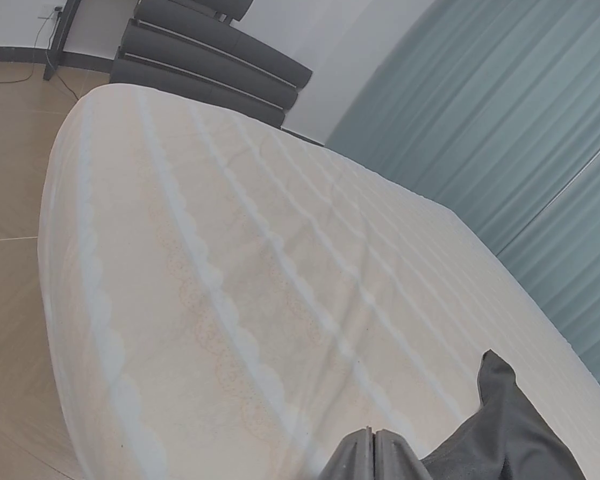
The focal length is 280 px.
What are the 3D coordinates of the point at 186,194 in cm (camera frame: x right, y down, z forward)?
(-10.5, -4.3, 26.2)

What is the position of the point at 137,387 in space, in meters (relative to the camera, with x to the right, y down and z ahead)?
(-0.088, 0.070, 0.126)

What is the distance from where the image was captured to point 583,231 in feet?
3.290

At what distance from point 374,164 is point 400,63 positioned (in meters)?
0.830

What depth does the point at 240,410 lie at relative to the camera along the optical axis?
0.446 ft

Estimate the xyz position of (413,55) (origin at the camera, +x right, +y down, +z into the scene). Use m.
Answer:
(0.751, -1.432, 1.834)

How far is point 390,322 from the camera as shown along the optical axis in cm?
26.3

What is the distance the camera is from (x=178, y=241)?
21.4cm

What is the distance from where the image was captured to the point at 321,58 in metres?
1.896

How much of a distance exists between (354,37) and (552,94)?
4.478 feet

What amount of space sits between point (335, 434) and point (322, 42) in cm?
234.1

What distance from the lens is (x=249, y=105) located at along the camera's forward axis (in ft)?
6.235

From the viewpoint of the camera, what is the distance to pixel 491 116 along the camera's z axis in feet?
4.640

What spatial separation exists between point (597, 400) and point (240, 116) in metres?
1.306

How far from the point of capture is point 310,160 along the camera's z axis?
0.541m

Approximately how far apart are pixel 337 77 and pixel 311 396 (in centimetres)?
229.9

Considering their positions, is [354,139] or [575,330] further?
[354,139]

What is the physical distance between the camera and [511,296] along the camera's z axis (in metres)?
0.687

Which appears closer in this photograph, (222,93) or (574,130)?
(574,130)

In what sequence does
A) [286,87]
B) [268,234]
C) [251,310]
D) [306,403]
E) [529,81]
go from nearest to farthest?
[306,403] < [251,310] < [268,234] < [529,81] < [286,87]

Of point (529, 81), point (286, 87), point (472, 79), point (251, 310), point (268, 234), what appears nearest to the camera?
point (251, 310)

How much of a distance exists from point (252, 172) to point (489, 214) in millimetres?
1564

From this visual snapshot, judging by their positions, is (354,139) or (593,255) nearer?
(593,255)
